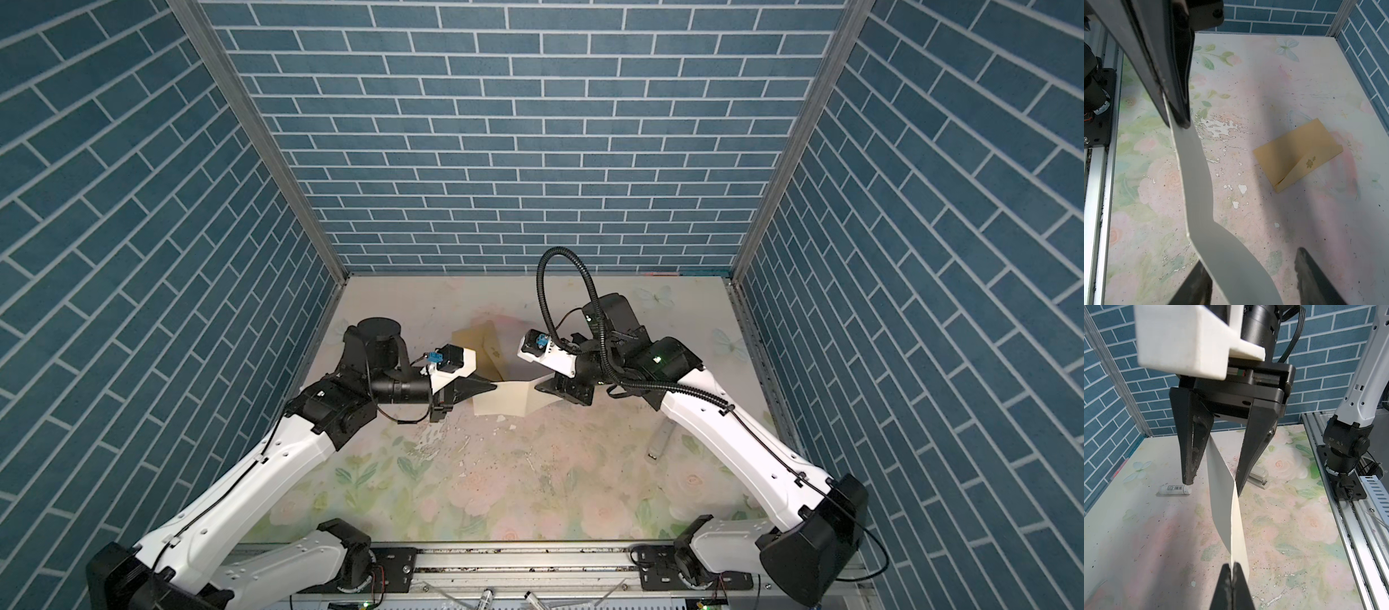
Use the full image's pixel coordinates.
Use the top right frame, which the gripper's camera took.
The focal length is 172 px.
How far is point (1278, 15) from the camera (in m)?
0.60
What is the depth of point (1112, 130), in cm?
37.4
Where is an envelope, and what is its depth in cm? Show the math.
Position in the image: (1295, 147)
Endpoints: (1286, 133), (1311, 171)
Size in the image = √((1311 − 1286)² + (171 − 133)²) = 45 px
Actual size ≈ 10.9 cm
Distance = focal length × actual size ÷ size in the image = 172 × 10.9 ÷ 45 = 41.7 cm
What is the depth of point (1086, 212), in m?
0.31
